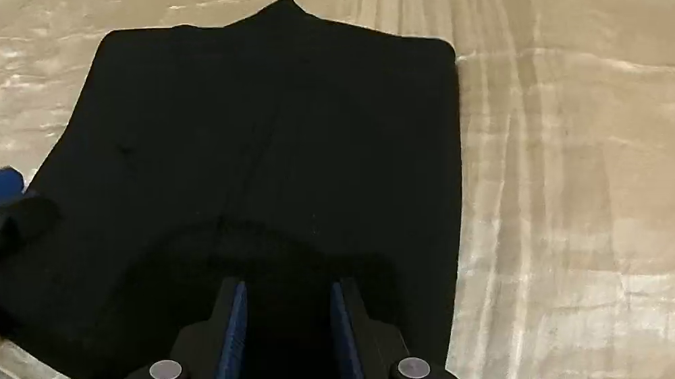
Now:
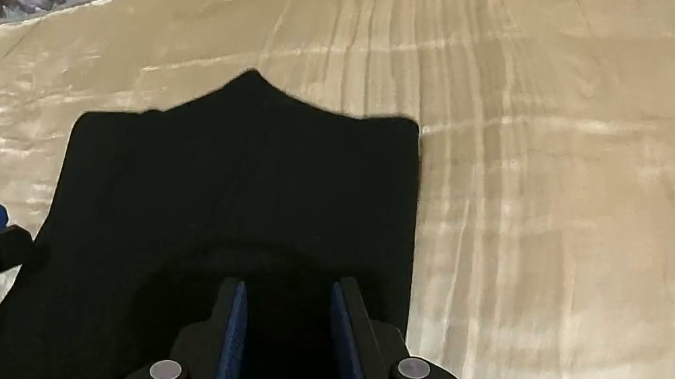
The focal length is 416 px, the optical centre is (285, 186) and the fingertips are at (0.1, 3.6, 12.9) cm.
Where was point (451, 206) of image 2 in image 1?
[492, 120]
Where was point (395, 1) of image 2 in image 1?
out of view
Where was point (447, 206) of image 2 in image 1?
[488, 121]
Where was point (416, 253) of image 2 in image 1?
[462, 162]
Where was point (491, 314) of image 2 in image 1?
[543, 216]
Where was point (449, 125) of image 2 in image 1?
[483, 55]
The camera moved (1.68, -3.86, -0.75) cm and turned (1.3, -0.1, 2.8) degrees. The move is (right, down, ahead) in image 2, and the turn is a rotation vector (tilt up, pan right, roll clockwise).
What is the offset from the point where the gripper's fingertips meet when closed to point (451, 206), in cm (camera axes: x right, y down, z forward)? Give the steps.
Match in image 1: (492, 120)
Lens distortion: too large to triangulate
Depth by eye ≈ 17.4 cm
Right of the camera ≈ 7.3 cm
Down from the camera ≈ 0.9 cm
Offset = (right, down, depth) − fingertips = (7.3, 0.9, 17.4) − (0.1, 3.6, 12.9) = (7.2, -2.7, 4.5) cm
Between the fingers? no
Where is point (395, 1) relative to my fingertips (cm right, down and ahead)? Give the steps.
Match in image 1: out of view, so can't triangulate
Depth by eye ≈ 29.1 cm
Right of the camera ≈ 8.5 cm
Down from the camera ≈ -14.3 cm
Offset = (right, down, depth) − fingertips = (8.5, -14.3, 29.1) − (0.1, 3.6, 12.9) = (8.4, -17.9, 16.2) cm
Between the fingers? no
